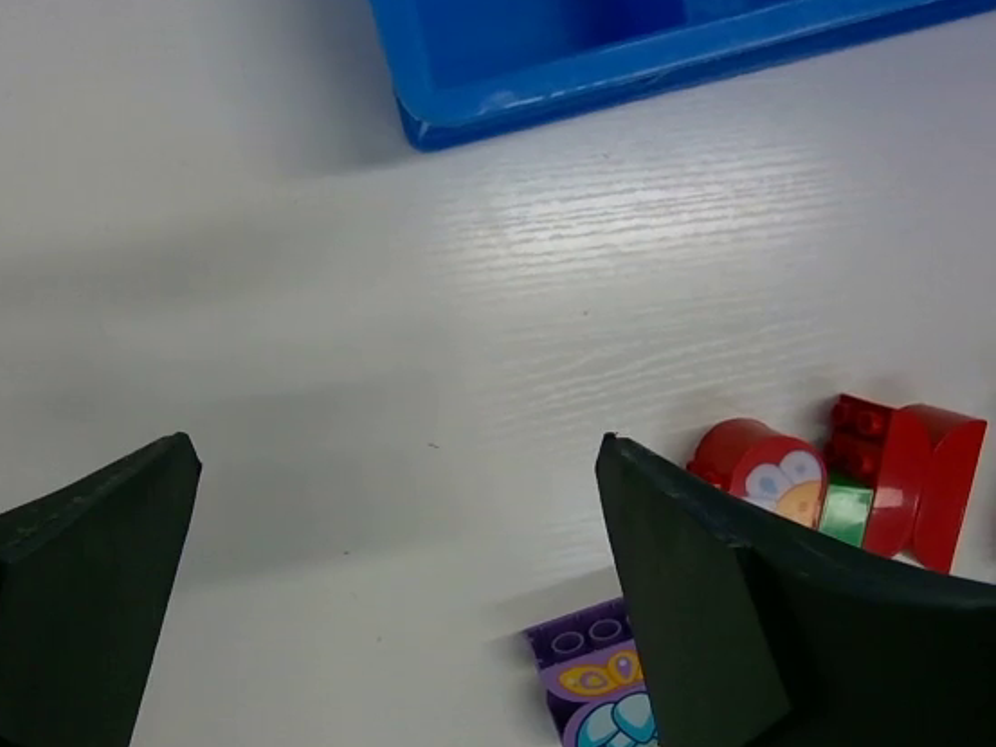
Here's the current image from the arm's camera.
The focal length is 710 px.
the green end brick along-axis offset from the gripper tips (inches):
1.9
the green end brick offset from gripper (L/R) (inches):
right 6.6
